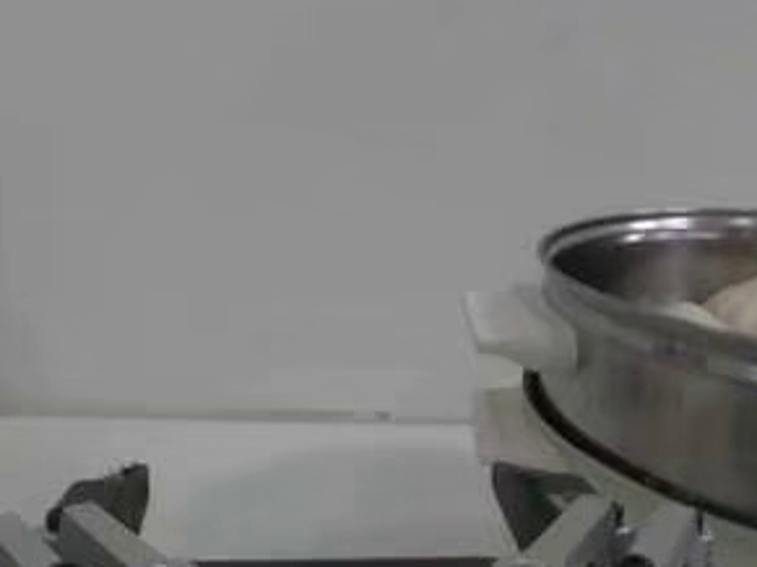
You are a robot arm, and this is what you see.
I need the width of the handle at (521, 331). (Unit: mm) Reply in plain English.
Edge to edge, the handle at (521, 331) spans 44 mm.

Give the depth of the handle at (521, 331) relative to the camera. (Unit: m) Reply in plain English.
The handle at (521, 331) is at a depth of 0.393 m.

